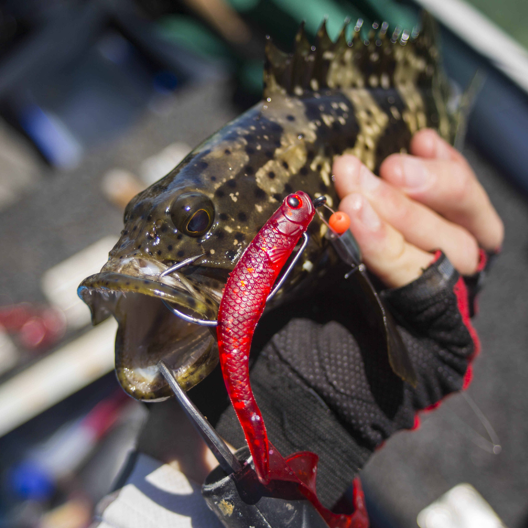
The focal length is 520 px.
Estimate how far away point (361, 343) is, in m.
0.218
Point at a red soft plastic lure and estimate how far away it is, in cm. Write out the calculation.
Location: (250, 311)
Endpoints: (258, 478), (286, 197)
Size in the image = sqrt((286 - 258)**2 + (478 - 197)**2) = 282 px
True size ~ 8.4 cm
Distance from the camera = focal length * true size / size in the image = 520 * 8.4 / 282 = 15.5 cm
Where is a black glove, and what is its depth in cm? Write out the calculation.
Location: (353, 377)
Endpoints: (237, 446), (467, 298)
Size in the image = sqrt((467 - 237)**2 + (446 - 298)**2) = 274 px
True size ~ 11.2 cm
Distance from the camera = focal length * true size / size in the image = 520 * 11.2 / 274 = 21.3 cm
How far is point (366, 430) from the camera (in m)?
0.207
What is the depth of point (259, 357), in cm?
21.6
